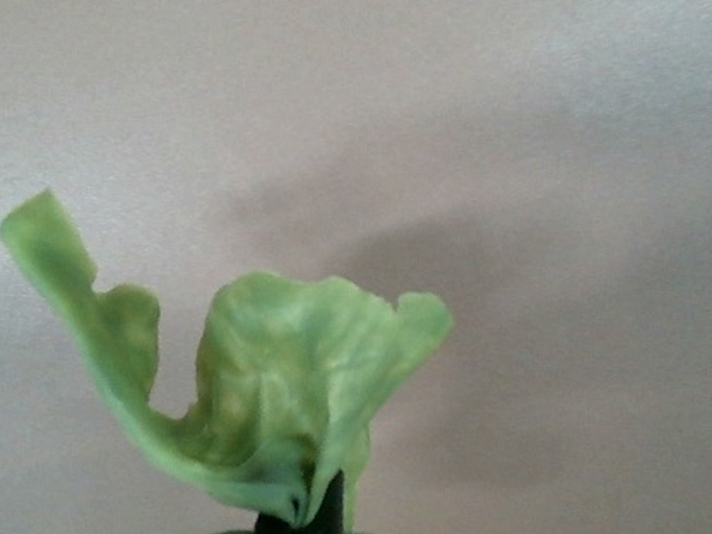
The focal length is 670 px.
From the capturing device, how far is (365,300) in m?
0.142

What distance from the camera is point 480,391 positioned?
0.800 feet

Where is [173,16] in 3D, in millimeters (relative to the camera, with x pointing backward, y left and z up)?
(-225, 62, 85)

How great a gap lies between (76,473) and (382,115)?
0.174m

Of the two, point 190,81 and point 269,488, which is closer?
point 269,488

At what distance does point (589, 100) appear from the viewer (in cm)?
23.1

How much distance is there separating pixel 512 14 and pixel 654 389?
0.144m

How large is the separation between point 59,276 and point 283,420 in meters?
0.052

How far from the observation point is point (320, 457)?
0.134 metres

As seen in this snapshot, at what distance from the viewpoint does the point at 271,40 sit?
227 mm

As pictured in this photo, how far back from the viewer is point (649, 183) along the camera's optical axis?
0.235m

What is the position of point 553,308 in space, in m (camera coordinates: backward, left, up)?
(-0.240, -0.071, -0.015)

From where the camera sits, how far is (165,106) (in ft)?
0.752

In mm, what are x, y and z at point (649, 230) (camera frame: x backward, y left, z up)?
(-237, -105, 13)

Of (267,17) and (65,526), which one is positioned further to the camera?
(65,526)

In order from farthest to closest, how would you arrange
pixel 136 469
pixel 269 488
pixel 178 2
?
pixel 136 469 > pixel 178 2 > pixel 269 488

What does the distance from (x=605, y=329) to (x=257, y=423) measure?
15.6 centimetres

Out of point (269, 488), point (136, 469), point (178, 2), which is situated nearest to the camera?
point (269, 488)

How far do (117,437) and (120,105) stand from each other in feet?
0.395

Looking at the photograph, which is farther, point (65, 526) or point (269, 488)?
point (65, 526)

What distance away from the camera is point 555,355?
24.3cm

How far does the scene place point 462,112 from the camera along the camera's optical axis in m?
0.231

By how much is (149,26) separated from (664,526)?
263 millimetres
